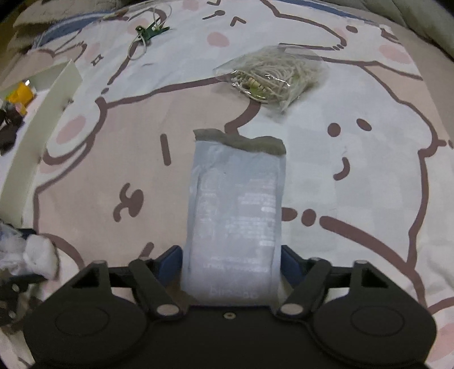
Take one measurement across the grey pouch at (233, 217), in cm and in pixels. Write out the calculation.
Actual span ≈ 5.8 cm
Opposite edges: (188, 214), (280, 222)
Span in pixels = sqrt((280 - 188)^2 + (222 - 214)^2) = 92 px
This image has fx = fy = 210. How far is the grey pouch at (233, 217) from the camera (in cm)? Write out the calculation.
Depth = focal length * actual span / span in pixels = 210 * 5.8 / 92 = 13.2 cm
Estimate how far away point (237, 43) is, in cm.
23.8
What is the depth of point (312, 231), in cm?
16.0
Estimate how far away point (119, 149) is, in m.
0.190
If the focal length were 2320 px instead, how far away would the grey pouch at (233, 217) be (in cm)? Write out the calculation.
Depth = focal length * actual span / span in pixels = 2320 * 5.8 / 92 = 146.3 cm
